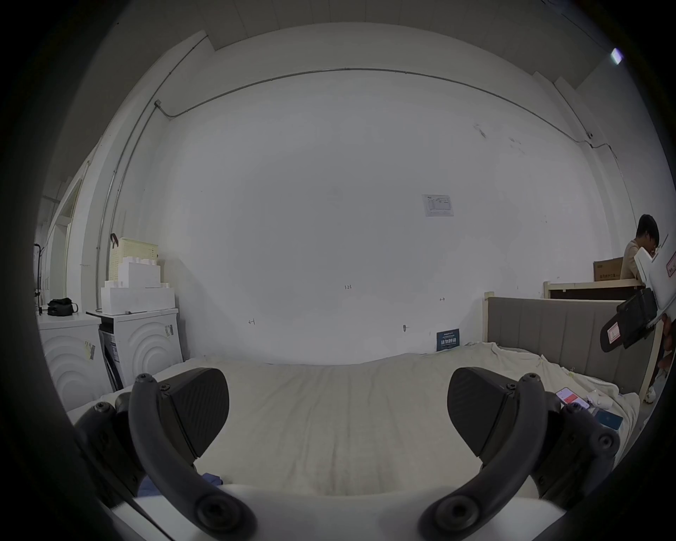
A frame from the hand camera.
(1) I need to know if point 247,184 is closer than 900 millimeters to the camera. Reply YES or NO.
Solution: NO
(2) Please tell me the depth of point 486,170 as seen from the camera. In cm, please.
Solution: Around 123.4 centimeters.
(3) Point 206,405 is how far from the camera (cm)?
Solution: That's 6.3 centimeters.
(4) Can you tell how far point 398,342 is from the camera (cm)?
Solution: 116.0 centimeters or so.
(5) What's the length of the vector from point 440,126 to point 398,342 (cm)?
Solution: It comes to 177.0 centimeters.
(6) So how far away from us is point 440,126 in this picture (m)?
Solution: Somewhere near 1.277 meters.
